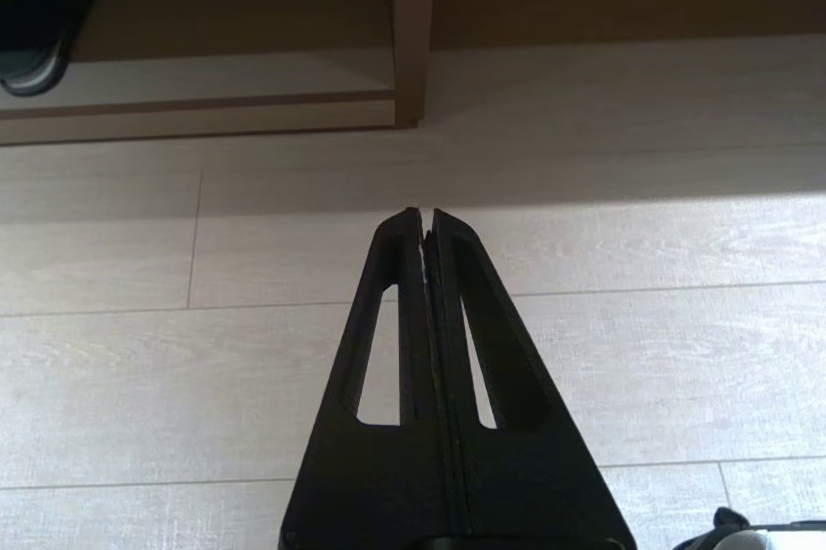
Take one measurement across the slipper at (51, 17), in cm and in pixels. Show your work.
True size ≈ 10.2 cm
Endpoints: (5, 0), (79, 28)
Apparent size = √((79 − 5)² + (28 − 0)²) = 79 px
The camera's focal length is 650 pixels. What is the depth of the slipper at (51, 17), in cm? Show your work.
Depth = focal length × true size / apparent size = 650 × 10.2 / 79 = 83.9 cm
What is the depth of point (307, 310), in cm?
76.4
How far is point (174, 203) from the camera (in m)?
0.835
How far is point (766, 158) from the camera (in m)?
0.839
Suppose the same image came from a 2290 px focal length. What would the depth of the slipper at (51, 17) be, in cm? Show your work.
Depth = focal length × true size / apparent size = 2290 × 10.2 / 79 = 295.7 cm
